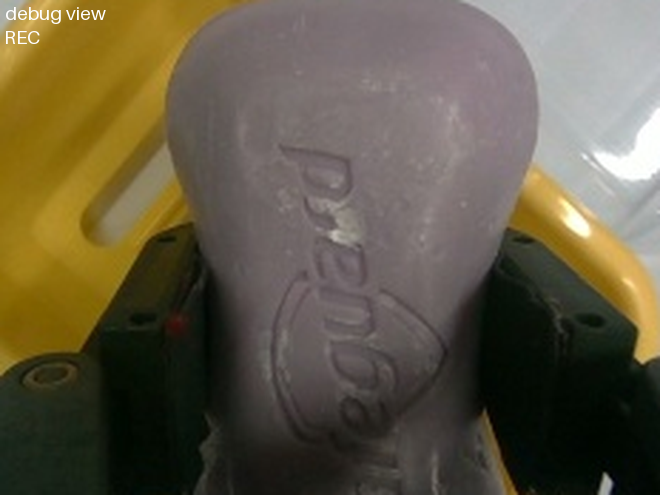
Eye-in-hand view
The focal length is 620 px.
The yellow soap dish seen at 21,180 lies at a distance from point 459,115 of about 0.094 metres.
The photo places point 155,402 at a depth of 0.069 metres.
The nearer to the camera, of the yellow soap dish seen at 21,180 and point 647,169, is the yellow soap dish seen at 21,180.
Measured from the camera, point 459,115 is 0.069 metres away.
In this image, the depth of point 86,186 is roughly 0.130 metres.
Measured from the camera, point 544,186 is 0.113 metres away.
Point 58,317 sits 0.130 metres from the camera.
